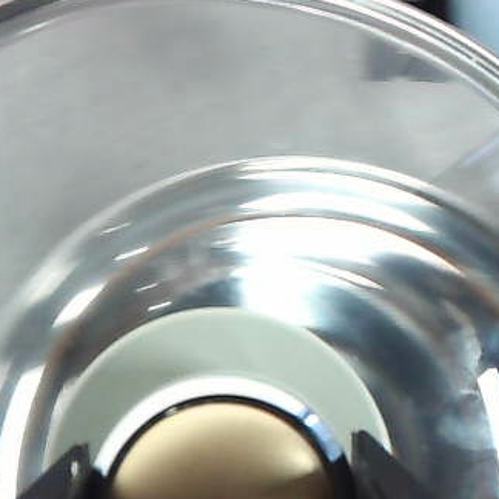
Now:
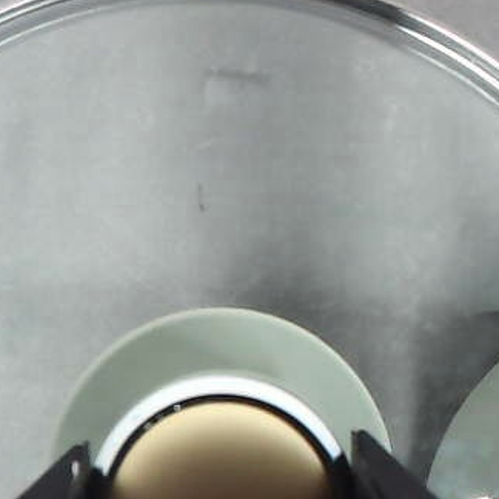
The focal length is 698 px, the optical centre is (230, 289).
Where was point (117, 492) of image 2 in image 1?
moved
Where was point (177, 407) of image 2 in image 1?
moved
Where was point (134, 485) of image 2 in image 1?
moved
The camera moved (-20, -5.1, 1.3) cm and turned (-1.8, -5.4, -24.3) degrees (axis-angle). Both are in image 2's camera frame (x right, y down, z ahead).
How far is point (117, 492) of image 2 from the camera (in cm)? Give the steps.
Same point in image 1: it moved, so can't triangulate
Depth by eye ≈ 11.3 cm
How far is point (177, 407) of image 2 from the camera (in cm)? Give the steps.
Same point in image 1: it moved, so can't triangulate
Depth by eye ≈ 11.5 cm
